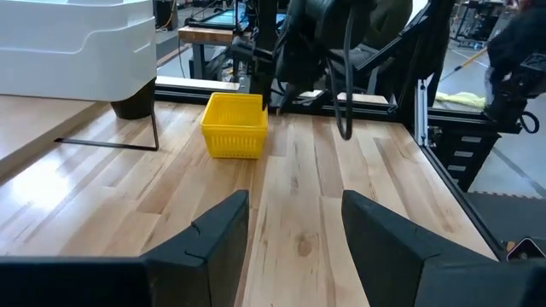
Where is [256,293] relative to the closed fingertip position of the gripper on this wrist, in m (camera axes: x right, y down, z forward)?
(-0.030, 0.130, 0.189)

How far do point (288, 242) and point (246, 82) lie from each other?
1.657 feet

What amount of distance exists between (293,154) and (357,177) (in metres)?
0.130

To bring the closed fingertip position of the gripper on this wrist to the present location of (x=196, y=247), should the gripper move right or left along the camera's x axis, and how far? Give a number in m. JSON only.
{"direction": "left", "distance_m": 0.028}

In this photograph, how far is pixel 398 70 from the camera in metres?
0.696

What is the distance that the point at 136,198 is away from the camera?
409 mm

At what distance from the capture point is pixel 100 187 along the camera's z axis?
0.423 metres

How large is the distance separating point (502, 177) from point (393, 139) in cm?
226.1

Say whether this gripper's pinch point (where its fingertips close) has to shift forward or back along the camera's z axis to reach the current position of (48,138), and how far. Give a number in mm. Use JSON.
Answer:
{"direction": "forward", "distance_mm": 162}

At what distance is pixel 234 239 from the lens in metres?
0.080

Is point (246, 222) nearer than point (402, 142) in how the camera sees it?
Yes

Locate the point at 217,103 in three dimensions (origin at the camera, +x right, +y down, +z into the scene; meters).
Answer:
(-0.119, -0.110, 0.577)

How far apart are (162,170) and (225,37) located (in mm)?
1444

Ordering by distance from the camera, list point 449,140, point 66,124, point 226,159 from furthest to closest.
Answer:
point 449,140 → point 226,159 → point 66,124

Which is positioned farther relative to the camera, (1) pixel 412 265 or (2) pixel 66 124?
(2) pixel 66 124

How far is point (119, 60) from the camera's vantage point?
31.1cm

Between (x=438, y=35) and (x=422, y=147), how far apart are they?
0.246 m

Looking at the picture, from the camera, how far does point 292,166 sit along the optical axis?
50.9cm

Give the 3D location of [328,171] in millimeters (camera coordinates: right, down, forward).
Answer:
(96, 28, 504)

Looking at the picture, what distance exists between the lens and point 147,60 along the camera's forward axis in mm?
385

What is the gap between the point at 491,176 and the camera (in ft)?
7.338

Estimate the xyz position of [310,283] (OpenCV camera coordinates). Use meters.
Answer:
(0.040, 0.145, 0.314)

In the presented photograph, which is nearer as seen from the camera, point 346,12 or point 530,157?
point 346,12

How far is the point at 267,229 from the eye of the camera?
377 mm

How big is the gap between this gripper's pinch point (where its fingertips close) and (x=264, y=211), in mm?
304

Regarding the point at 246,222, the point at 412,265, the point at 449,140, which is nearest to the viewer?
the point at 412,265

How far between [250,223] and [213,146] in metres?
0.168
